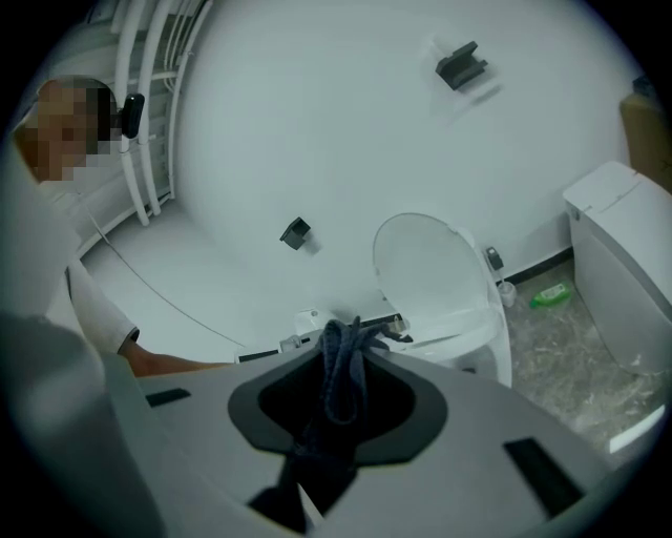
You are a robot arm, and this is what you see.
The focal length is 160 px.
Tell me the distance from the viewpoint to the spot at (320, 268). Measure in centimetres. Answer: about 117.5 cm
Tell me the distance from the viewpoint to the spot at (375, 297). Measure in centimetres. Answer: about 116.8 cm
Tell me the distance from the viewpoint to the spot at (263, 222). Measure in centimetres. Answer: about 107.8 cm
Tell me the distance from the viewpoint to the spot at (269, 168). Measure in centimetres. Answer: about 78.0 cm
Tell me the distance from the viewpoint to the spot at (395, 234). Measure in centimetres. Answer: about 47.3 cm
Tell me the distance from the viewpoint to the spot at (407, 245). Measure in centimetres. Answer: about 47.9 cm
